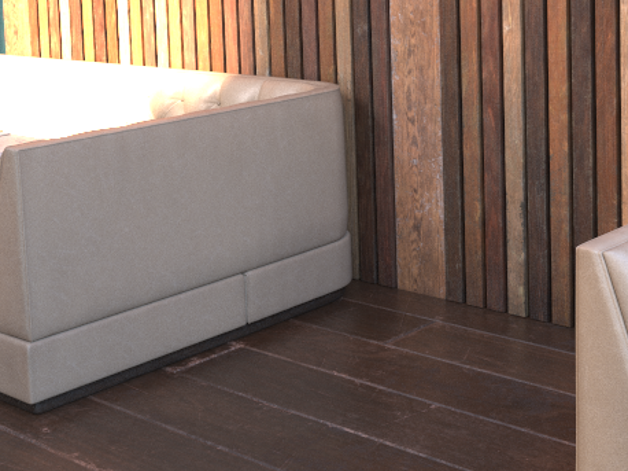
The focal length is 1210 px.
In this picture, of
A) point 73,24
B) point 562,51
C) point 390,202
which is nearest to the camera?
point 562,51

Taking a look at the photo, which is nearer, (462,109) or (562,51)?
(562,51)

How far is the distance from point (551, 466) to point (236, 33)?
266 centimetres

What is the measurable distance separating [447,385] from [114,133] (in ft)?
4.48

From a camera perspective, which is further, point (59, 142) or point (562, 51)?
point (562, 51)

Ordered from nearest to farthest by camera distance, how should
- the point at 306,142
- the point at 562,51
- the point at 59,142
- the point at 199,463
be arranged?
the point at 199,463 < the point at 59,142 < the point at 562,51 < the point at 306,142

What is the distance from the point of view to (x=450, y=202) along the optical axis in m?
4.82

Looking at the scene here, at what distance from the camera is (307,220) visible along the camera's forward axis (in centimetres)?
474

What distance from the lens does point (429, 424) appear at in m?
3.79

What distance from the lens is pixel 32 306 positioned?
384 centimetres

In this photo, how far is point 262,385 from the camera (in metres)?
4.14

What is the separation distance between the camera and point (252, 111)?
175 inches

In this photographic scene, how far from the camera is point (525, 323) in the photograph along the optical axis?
15.3 ft

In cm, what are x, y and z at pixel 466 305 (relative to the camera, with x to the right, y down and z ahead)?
(60, 27, 488)

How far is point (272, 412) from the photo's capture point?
392 cm

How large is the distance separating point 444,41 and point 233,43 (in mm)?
1180

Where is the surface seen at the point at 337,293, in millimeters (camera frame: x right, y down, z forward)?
(96, 226, 4990)

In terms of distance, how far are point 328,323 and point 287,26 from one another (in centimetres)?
133

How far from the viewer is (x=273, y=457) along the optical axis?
11.8ft

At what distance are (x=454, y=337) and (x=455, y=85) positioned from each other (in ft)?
3.11

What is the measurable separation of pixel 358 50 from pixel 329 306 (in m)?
1.04

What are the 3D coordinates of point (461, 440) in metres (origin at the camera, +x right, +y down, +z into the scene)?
(0.43, 0.59, 3.68)

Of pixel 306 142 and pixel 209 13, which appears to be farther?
pixel 209 13
